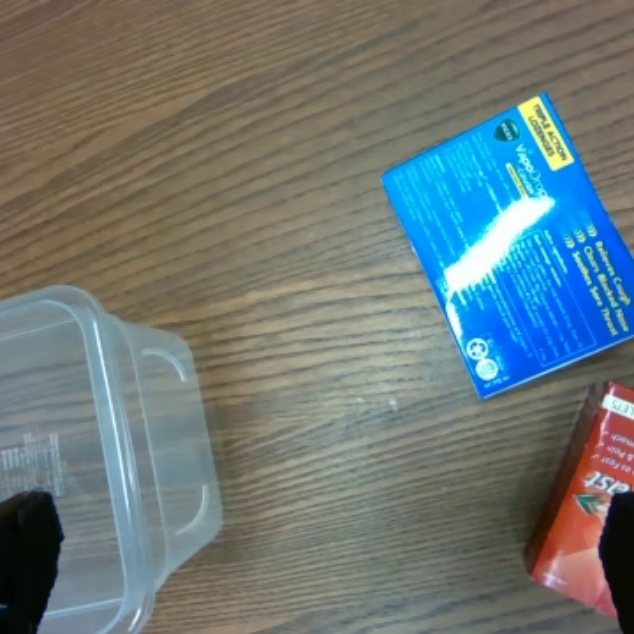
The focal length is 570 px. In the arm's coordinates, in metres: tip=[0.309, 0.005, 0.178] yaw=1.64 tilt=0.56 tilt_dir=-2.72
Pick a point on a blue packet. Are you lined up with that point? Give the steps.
Blue packet: pixel (545, 293)
Going straight down, the gripper lands at: (407, 424)
Error right in the image ≈ 0.060 m
Error up in the image ≈ 0.060 m
Image right, in the arm's axes = (cos(yaw), sin(yaw)) = (cos(1.64), sin(1.64)) = (-0.069, 0.998)
Image up, in the arm's axes = (-sin(yaw), cos(yaw)) = (-0.998, -0.069)
Move = error right * image right + error up * image up = 0.060 * (-0.069, 0.998) + 0.060 * (-0.998, -0.069) = (-0.064, 0.056) m
Target = tip + move = (0.309, 0.005) + (-0.064, 0.056) = (0.245, 0.061) m
Distance to move = sqrt((-0.064)^2 + 0.056^2) = 0.085 m
Lined up (within 0.02 m)? 0.085 >= 0.02, so no
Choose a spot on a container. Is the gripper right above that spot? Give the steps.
Container: pixel (29, 395)
Going straight down, the gripper lands at: (407, 424)
Error right in the image ≈ -0.218 m
Error up in the image ≈ 0.010 m
Image right, in the arm's axes = (cos(yaw), sin(yaw)) = (cos(1.64), sin(1.64)) = (-0.069, 0.998)
Image up, in the arm's axes = (-sin(yaw), cos(yaw)) = (-0.998, -0.069)
Move = error right * image right + error up * image up = -0.218 * (-0.069, 0.998) + 0.010 * (-0.998, -0.069) = (0.005, -0.218) m
Target = tip + move = (0.309, 0.005) + (0.005, -0.218) = (0.314, -0.213) m
Distance to move = sqrt(0.005^2 + (-0.218)^2) = 0.218 m
Lined up (within 0.02 m)? 0.218 >= 0.02, so no
